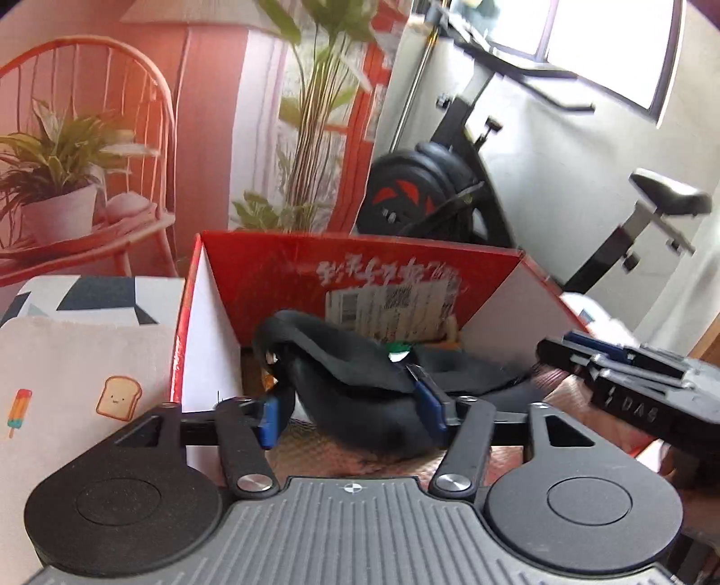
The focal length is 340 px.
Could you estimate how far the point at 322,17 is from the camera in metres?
0.47

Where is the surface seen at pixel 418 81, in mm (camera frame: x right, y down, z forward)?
(258, -892, 1117)

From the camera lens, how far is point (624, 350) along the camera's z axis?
0.18 m

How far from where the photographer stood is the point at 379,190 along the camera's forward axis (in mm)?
1140

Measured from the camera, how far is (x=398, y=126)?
3.973 feet

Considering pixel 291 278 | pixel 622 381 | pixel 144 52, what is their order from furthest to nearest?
pixel 144 52, pixel 291 278, pixel 622 381

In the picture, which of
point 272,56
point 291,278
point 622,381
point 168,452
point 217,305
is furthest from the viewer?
point 272,56

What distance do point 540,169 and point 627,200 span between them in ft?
1.09

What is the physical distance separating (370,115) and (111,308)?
0.70 metres

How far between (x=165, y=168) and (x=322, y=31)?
1.305 ft

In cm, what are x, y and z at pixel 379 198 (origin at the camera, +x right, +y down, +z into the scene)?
(8.9, -37.3, 114.9)

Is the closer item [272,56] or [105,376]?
[105,376]

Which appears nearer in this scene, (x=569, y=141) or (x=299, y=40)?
(x=299, y=40)

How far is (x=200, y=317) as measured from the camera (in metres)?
0.19

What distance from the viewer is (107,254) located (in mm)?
487

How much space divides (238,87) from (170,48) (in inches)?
6.12

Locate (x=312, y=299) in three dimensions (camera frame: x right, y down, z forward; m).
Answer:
(-0.034, -0.004, 0.282)

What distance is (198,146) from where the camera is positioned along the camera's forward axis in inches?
19.97

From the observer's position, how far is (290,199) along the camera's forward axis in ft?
2.39

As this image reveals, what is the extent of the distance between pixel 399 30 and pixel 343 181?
16.52 inches

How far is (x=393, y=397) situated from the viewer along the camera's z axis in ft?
0.52

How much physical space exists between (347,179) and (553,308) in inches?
25.55

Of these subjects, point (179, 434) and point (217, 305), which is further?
point (217, 305)
